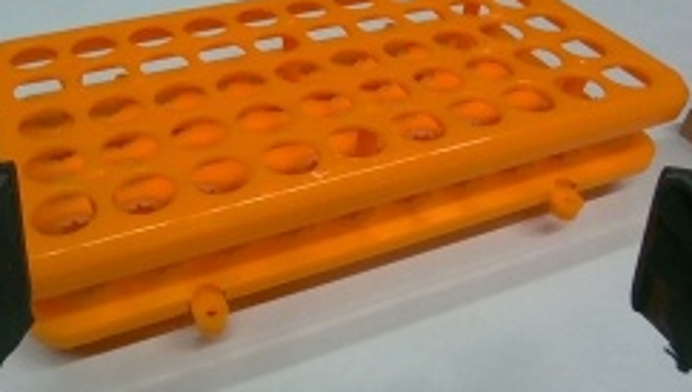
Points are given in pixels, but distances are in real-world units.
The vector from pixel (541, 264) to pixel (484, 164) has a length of 5.0 centimetres.
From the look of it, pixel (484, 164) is 20.8 centimetres from the camera.
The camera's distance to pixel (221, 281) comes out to 19.0 centimetres.
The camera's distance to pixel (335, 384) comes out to 19.0 centimetres.
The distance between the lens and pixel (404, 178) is 19.5 centimetres.
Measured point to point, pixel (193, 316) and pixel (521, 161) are 12.1 centimetres apart.
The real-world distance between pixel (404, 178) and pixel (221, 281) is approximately 6.5 centimetres.
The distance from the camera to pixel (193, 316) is 20.1 centimetres.
